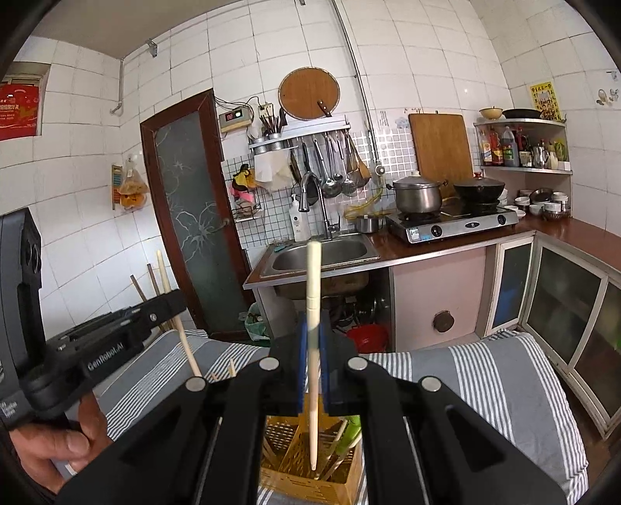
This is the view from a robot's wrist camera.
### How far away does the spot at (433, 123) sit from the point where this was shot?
1.22 m, roughly.

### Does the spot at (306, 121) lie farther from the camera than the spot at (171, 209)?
No

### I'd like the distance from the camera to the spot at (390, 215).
I'd say 1.27 m.

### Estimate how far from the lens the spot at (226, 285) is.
It's roughly 1.67 m from the lens.

